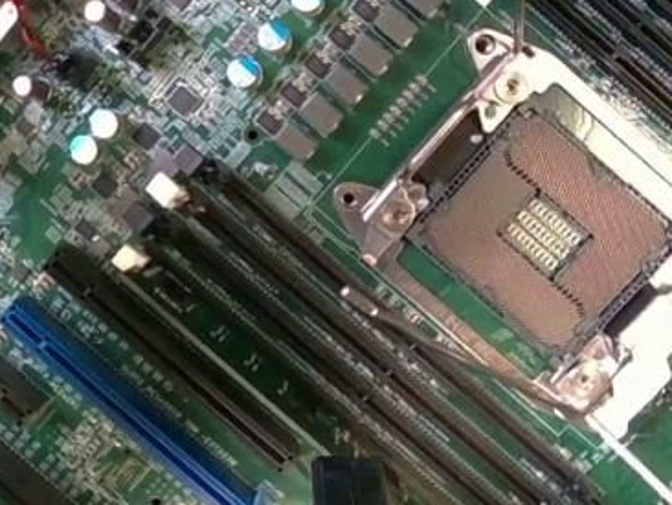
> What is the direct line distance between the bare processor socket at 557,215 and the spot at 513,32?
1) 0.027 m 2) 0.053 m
2
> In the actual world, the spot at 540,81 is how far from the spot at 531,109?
0.008 m
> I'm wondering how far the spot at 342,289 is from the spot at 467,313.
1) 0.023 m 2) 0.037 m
2
